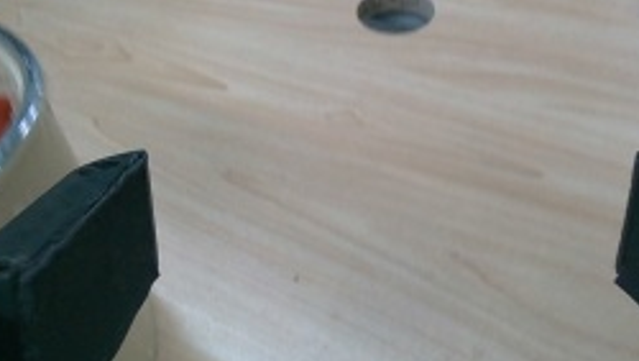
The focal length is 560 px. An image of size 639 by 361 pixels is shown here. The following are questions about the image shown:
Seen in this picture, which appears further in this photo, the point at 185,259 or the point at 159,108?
the point at 159,108

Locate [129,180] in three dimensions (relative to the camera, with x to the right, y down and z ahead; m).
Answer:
(-0.029, 0.000, 0.086)

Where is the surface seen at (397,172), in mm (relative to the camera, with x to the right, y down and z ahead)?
(38, -4, 270)

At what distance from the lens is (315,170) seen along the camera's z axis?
0.903ft

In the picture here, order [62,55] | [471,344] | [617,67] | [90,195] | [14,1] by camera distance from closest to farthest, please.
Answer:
[90,195] < [471,344] < [617,67] < [62,55] < [14,1]

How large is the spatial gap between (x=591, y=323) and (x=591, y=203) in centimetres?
5.8

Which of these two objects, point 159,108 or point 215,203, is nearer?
point 215,203

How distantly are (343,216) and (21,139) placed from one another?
155 millimetres

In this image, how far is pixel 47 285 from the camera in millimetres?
66

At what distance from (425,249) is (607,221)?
0.082 meters

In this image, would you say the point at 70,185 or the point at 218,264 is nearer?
the point at 70,185

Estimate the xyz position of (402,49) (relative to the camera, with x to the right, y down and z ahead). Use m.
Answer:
(0.050, -0.078, 0.325)

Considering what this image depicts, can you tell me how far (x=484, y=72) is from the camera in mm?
306

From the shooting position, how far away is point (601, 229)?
0.241 metres

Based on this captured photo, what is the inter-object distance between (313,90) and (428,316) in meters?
0.143

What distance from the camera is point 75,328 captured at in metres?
0.071

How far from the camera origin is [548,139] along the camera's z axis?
0.273 metres

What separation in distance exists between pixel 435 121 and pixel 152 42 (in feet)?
0.616

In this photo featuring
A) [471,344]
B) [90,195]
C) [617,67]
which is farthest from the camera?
[617,67]

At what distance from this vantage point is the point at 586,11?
1.089 ft

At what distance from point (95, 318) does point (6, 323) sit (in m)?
0.015

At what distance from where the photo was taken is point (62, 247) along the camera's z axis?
0.069 meters

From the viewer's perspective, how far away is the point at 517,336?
216 millimetres
